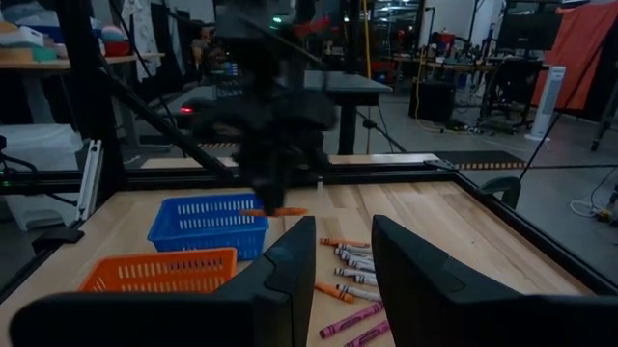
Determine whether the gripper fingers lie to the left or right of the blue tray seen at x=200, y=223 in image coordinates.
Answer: Right
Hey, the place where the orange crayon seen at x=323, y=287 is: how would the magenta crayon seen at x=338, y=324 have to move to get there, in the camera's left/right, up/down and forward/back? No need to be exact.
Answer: Left: 2 centimetres, up: 2 centimetres and forward: 5 centimetres
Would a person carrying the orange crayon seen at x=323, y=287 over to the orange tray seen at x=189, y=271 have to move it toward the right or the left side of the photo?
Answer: Left
